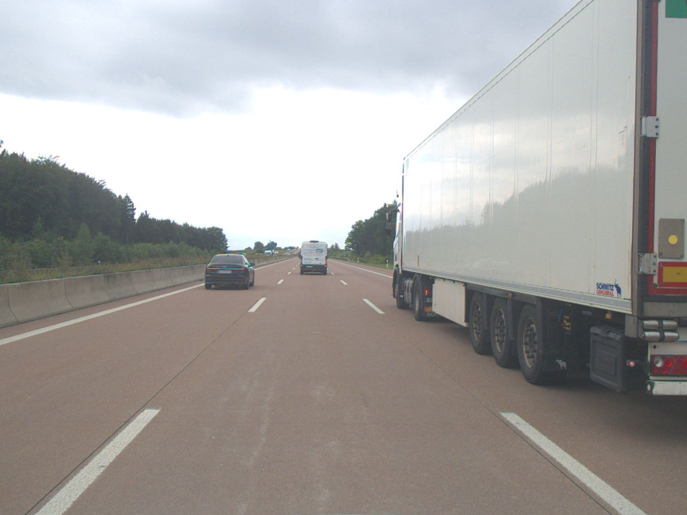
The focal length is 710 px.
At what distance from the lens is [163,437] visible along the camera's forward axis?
5.96 meters

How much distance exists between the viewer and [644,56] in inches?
228

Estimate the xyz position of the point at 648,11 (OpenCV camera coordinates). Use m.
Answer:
(2.45, -1.88, 5.76)

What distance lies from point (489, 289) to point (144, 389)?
5267 mm

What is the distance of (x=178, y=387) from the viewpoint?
804cm

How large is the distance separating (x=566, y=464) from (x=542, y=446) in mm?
388

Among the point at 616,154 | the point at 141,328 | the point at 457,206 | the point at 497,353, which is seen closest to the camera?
the point at 616,154

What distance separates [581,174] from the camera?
709 cm

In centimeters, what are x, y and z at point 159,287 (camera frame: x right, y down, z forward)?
(-749, 115, 2874)

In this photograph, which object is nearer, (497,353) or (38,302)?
(497,353)

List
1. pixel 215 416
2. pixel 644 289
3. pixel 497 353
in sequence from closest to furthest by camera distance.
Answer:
1. pixel 644 289
2. pixel 215 416
3. pixel 497 353

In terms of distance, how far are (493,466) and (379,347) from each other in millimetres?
6586

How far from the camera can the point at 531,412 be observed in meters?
7.07

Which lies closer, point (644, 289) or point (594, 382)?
point (644, 289)

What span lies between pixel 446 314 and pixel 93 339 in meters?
7.21

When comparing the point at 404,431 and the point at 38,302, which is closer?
the point at 404,431

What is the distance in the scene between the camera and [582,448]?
5.82 metres

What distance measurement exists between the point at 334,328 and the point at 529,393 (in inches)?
279

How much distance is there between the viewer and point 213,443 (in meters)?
5.69

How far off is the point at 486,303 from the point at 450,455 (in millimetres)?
5501

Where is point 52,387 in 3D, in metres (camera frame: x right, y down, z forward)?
(-3.31, 1.41, 8.03)

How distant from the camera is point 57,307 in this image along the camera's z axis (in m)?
17.2

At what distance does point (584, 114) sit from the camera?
6955mm
